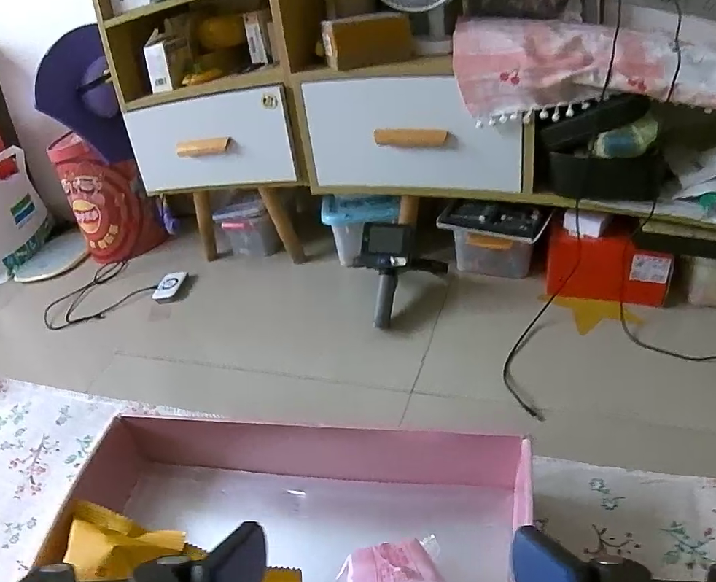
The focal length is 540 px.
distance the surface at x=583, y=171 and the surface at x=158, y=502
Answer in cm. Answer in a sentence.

A straight line from the surface at x=583, y=171 to the surface at x=158, y=502 would be 75.9 centimeters long.

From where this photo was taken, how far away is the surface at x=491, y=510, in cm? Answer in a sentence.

The surface at x=491, y=510 lies at roughly 26.5 centimeters from the camera.

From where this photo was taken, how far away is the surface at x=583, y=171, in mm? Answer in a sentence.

The surface at x=583, y=171 lies at roughly 795 millimeters from the camera.

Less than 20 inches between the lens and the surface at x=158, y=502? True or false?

true

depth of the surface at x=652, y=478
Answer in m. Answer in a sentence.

The surface at x=652, y=478 has a depth from the camera of 0.269 meters.

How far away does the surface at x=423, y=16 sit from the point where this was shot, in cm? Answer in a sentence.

The z-distance from the camera to the surface at x=423, y=16 is 90.5 centimeters.

